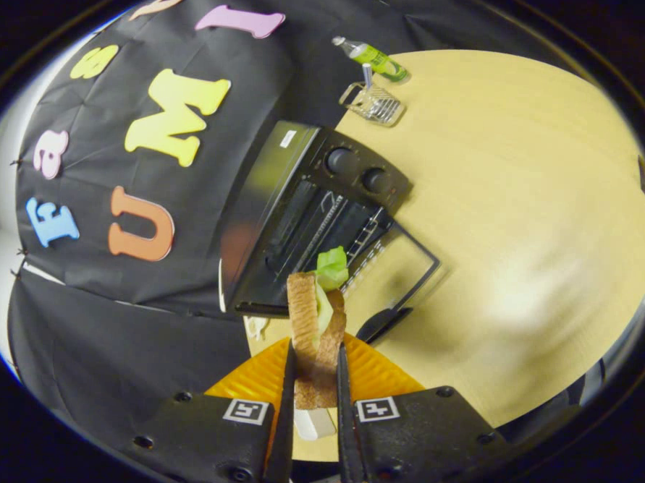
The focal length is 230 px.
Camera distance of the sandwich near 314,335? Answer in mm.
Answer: ~127 millimeters
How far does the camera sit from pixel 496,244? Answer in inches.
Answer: ~9.1 inches
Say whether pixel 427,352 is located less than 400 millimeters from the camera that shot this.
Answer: Yes
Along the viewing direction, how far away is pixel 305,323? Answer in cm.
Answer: ~13.2 centimeters
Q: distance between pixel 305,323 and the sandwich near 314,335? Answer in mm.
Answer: ~11 millimeters
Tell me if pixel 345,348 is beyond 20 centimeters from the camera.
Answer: No
